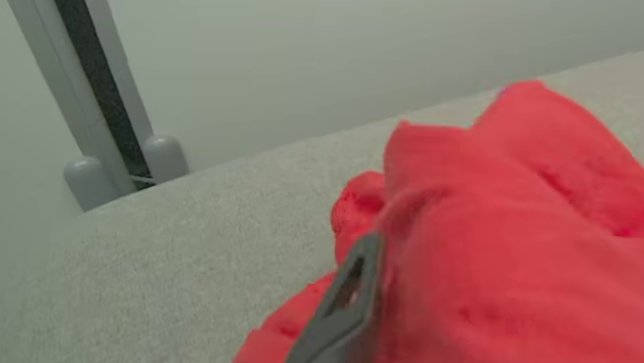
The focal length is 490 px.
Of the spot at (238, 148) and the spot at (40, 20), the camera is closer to the spot at (40, 20).
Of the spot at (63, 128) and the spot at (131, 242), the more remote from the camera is the spot at (63, 128).
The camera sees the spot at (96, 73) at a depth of 22.0 inches.
